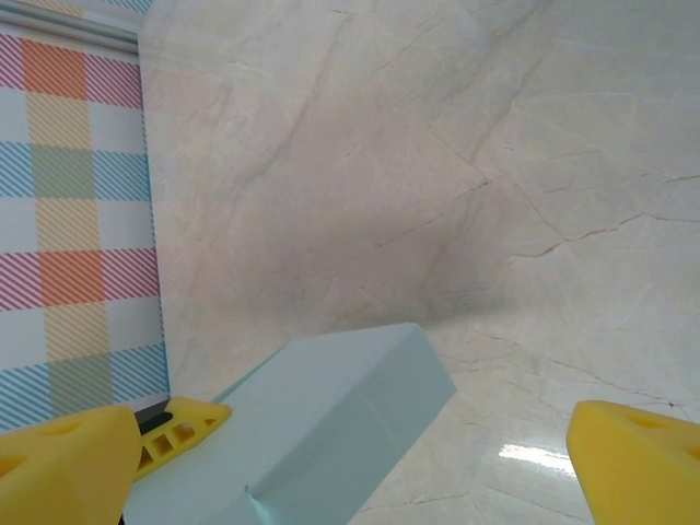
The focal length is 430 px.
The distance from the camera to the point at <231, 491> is six inches.
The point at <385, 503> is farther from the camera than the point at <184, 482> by six inches.
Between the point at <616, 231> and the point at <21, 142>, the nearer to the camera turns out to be the point at <616, 231>.
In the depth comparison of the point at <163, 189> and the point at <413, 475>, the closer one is the point at <413, 475>.
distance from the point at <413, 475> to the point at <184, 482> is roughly seven inches
